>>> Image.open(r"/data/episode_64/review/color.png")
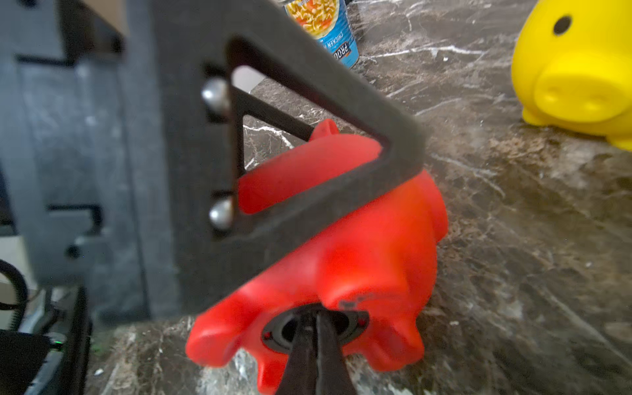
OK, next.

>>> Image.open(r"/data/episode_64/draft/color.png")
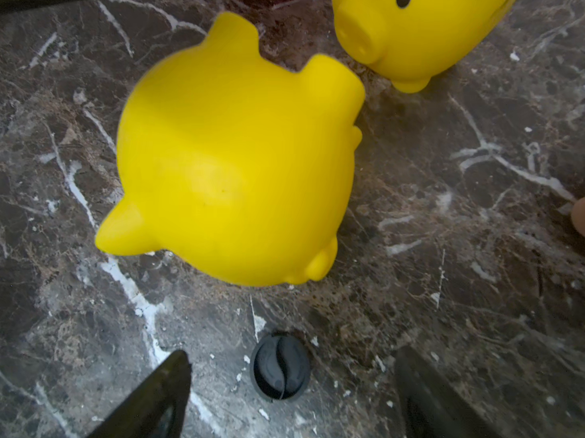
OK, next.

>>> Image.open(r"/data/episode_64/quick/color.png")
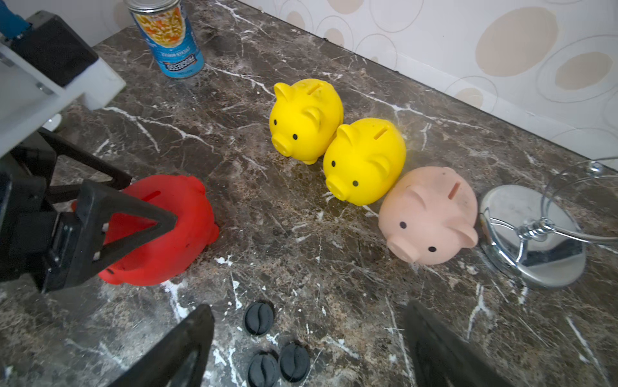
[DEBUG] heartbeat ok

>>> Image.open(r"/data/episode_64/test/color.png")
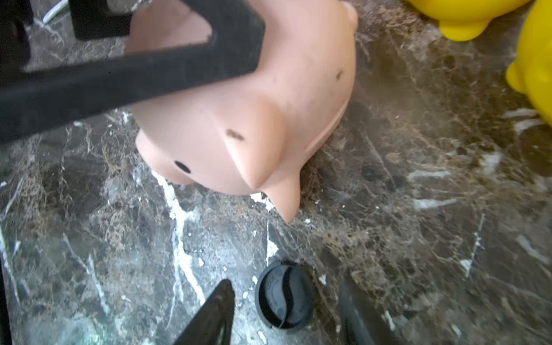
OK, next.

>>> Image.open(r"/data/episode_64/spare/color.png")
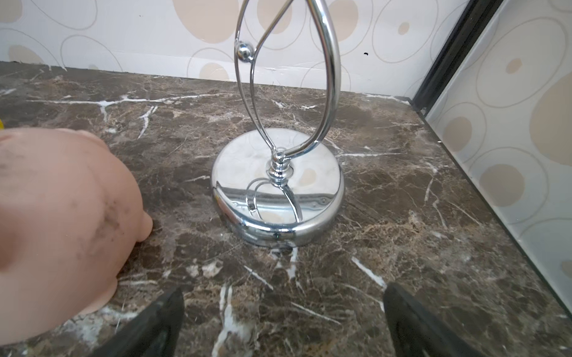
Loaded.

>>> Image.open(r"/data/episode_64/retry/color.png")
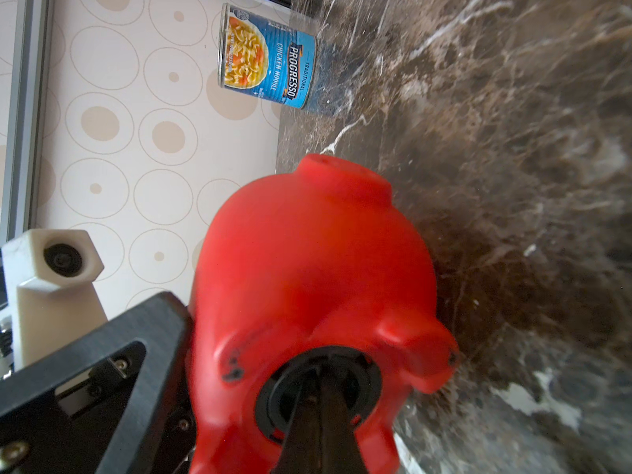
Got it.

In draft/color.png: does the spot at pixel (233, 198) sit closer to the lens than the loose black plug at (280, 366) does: yes
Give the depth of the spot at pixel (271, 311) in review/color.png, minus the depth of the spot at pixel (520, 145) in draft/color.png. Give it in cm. -10.6 cm
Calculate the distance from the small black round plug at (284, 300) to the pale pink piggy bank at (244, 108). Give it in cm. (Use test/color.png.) 11.2 cm
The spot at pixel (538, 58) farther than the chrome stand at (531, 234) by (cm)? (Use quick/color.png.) 7.3 cm
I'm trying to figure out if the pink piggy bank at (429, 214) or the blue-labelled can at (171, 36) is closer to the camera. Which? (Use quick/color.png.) the pink piggy bank
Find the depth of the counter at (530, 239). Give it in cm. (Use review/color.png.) 12.7 cm
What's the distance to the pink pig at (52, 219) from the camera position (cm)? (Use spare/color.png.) 9.3 cm
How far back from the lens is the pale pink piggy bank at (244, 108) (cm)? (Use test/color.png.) 7.3 cm
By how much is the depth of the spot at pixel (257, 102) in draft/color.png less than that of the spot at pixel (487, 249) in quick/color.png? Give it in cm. 21.7 cm
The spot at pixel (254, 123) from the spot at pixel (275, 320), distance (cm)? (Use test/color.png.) 11.5 cm
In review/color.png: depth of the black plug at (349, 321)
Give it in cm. 8.7 cm
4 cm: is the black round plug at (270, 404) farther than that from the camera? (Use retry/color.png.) yes
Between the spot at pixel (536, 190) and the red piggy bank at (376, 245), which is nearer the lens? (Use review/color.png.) the red piggy bank at (376, 245)
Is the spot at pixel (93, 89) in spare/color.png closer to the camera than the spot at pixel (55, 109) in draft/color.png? no
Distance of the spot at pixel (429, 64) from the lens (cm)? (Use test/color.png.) 14.9 cm
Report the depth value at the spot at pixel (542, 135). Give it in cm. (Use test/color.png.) 12.1 cm
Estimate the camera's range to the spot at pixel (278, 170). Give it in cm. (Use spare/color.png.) 21.2 cm
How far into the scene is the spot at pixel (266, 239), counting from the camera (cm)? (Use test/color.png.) 14.9 cm
